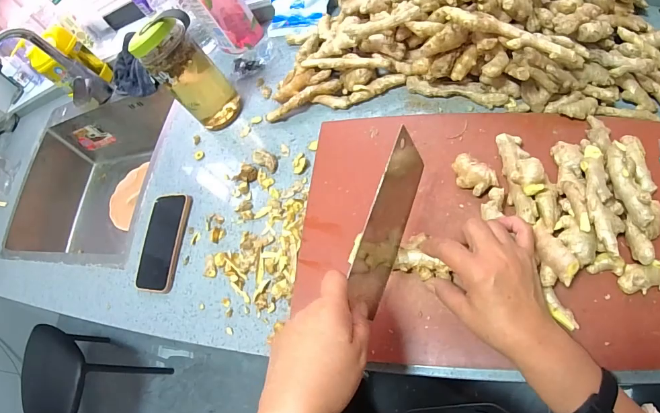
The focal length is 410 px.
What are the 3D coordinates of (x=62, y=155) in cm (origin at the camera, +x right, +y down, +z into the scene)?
(-76.5, -17.1, 99.5)

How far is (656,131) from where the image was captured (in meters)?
0.384

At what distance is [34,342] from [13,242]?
70.3cm

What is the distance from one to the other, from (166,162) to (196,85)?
0.151 m

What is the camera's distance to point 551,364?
11.59 inches

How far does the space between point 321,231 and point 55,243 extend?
0.908 meters

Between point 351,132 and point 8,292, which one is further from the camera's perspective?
point 8,292

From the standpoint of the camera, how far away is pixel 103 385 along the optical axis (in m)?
1.490

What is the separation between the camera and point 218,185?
58.6cm

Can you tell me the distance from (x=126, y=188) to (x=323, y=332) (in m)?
0.804

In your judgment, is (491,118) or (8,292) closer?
(491,118)

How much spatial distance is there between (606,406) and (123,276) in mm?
661

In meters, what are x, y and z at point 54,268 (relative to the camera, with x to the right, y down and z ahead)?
(-0.556, 0.100, 0.687)

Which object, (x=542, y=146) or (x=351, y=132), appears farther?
(x=351, y=132)

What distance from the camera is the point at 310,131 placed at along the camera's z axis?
0.566 metres

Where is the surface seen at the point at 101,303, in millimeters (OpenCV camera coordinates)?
(-382, 145, 593)

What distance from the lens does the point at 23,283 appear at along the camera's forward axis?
72.6 centimetres

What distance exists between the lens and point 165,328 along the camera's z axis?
522mm

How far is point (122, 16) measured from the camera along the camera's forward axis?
3.012 feet

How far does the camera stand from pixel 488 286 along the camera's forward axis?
32.6 cm

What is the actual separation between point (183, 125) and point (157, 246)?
227mm
